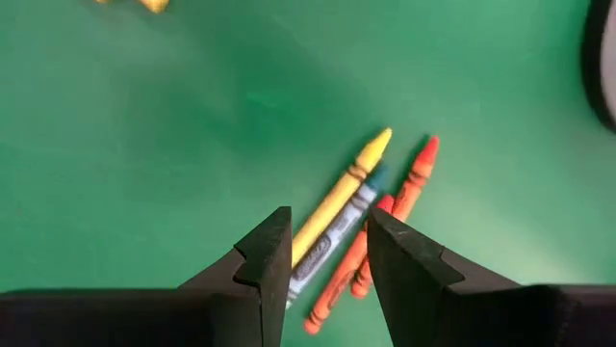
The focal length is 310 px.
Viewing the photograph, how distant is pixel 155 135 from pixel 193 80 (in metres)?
0.030

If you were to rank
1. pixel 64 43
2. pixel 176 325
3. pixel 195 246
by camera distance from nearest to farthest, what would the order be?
1. pixel 176 325
2. pixel 64 43
3. pixel 195 246

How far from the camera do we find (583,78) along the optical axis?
148mm

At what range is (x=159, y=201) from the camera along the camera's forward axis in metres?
0.149

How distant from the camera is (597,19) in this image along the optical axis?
0.458ft

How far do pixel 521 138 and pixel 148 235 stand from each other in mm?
191

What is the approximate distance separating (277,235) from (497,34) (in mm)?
133

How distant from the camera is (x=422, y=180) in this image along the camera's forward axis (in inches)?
5.95

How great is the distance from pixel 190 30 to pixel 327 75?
5.9 centimetres

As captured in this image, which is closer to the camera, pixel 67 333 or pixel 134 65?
pixel 67 333

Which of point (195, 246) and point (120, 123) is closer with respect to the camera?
point (120, 123)

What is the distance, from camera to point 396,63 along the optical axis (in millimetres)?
138

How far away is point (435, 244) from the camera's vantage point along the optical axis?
0.078 meters

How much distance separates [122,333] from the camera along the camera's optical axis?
0.035 meters

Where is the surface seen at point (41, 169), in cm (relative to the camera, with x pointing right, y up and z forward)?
(-11.7, 0.1, 13.8)

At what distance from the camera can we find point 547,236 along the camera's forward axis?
0.177 meters

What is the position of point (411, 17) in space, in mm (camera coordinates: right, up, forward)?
(45, 65, 132)
